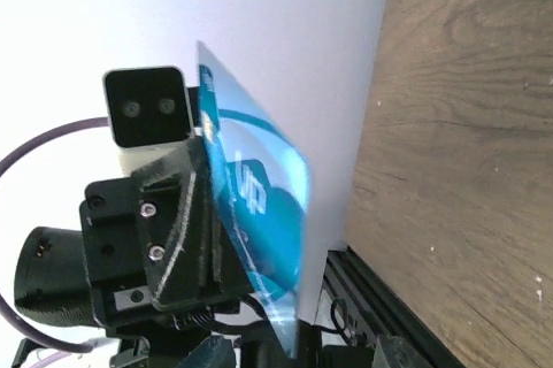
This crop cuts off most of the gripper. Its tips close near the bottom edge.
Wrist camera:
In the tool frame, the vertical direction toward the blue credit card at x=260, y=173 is up.
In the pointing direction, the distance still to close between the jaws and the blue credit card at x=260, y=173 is 3.2 cm.
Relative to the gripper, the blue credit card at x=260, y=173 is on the left.
